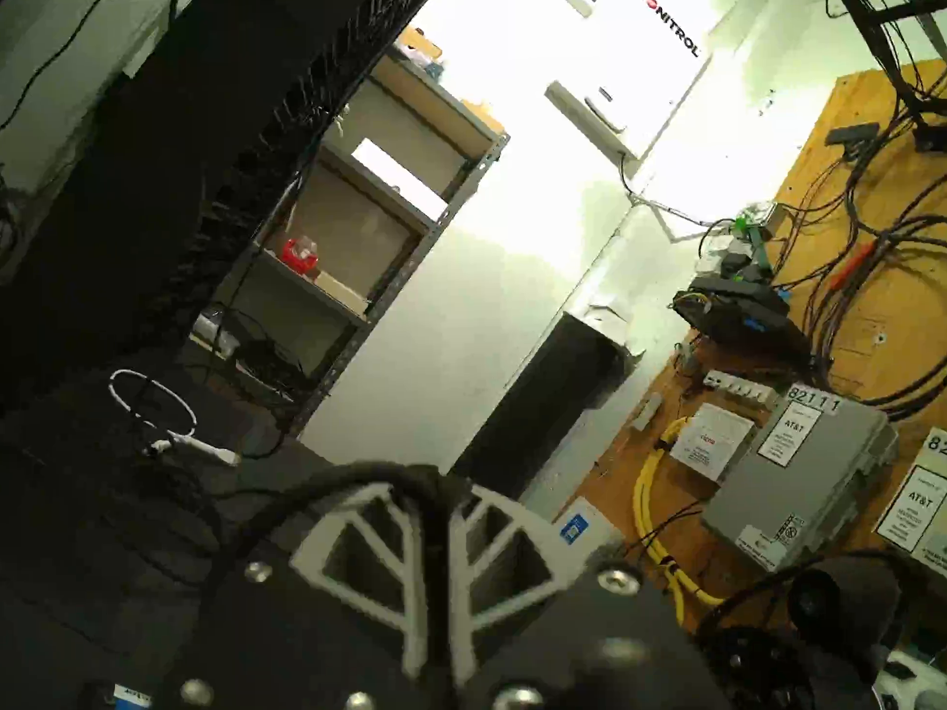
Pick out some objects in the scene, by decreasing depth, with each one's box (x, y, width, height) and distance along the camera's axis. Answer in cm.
wooden shelf unit: [231, 47, 278, 386]; 172.7 cm
red object: [280, 238, 39, 39]; 144.6 cm
small white wall box: [552, 497, 74, 77]; 127.9 cm
black electronic device: [825, 123, 54, 41]; 126.2 cm
small white wall box: [670, 404, 85, 78]; 113.3 cm
black electronic device: [671, 276, 140, 93]; 106.9 cm
yellow cable: [633, 417, 90, 206]; 103.6 cm
small white wall box: [702, 385, 196, 186]; 80.8 cm

